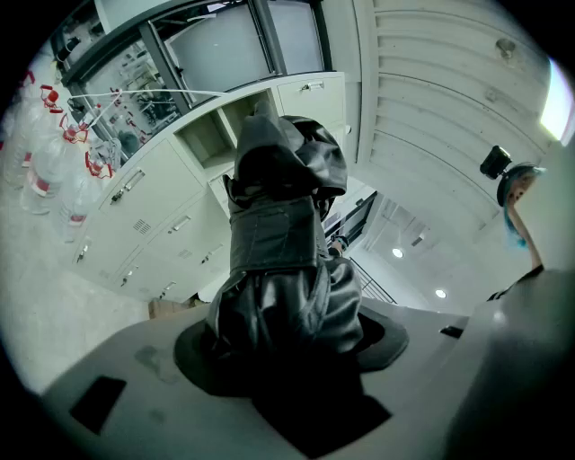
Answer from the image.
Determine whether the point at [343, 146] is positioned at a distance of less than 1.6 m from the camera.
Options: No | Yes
Yes
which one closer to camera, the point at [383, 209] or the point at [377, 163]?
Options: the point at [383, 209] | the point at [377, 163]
the point at [377, 163]
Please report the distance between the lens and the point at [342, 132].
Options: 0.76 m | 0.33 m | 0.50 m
0.76 m
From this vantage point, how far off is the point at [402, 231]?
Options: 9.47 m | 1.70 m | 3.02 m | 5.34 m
3.02 m
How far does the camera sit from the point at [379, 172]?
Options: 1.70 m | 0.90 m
1.70 m
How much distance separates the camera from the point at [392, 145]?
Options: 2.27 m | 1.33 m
1.33 m
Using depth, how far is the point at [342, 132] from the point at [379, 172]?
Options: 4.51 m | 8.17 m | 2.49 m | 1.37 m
1.37 m
